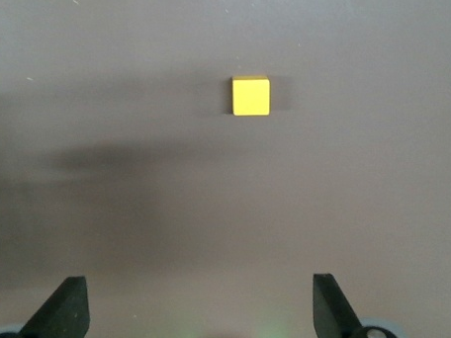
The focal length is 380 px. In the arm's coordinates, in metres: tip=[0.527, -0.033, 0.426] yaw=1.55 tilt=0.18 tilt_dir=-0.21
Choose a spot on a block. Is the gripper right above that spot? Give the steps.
Block: pixel (249, 97)
Where the gripper would land: (225, 98)
Error right in the image ≈ 0.035 m
Error up in the image ≈ 0.008 m
Image right, in the arm's axes = (cos(yaw), sin(yaw)) = (cos(1.55), sin(1.55)) = (0.021, 1.000)
Image up, in the arm's axes = (-sin(yaw), cos(yaw)) = (-1.000, 0.021)
Move = error right × image right + error up × image up = 0.035 × (0.021, 1.000) + 0.008 × (-1.000, 0.021) = (-0.007, 0.035) m
New position = tip + move = (0.527, -0.033) + (-0.007, 0.035) = (0.520, 0.002) m
Length of the move = √((-0.007)² + 0.035²) = 0.036 m
Lined up (within 0.02 m)? 0.036 ≥ 0.02, so no
